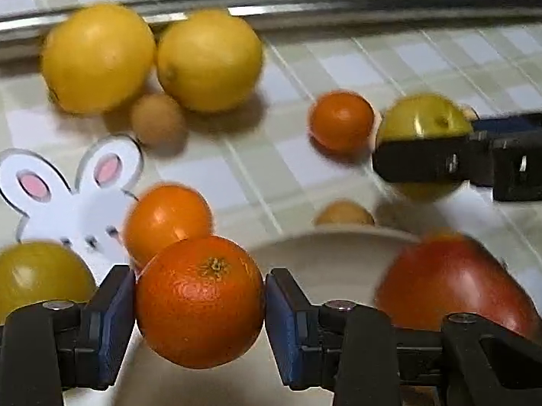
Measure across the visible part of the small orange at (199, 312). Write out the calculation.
True size ≈ 3.5 cm
Opposite edges: (199, 237), (199, 368)
Apparent size = 368 − 237 = 131 px
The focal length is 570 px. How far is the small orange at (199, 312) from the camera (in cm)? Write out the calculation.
Distance = focal length × true size / apparent size = 570 × 3.5 / 131 = 15.2 cm
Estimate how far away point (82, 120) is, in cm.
30.0
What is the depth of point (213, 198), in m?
0.276
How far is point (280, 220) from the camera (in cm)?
27.0
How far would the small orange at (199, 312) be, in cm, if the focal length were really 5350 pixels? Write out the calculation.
Distance = focal length × true size / apparent size = 5350 × 3.5 / 131 = 142.9 cm
